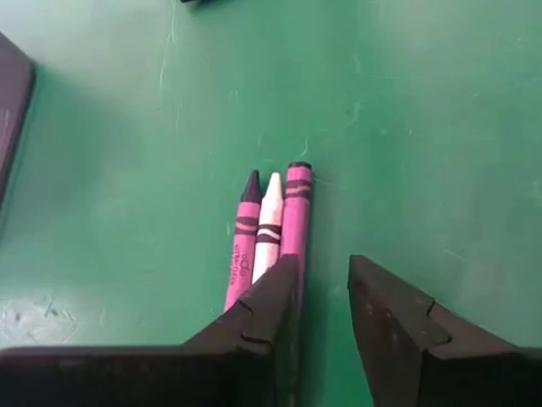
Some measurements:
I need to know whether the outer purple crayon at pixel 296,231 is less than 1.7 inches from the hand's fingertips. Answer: yes
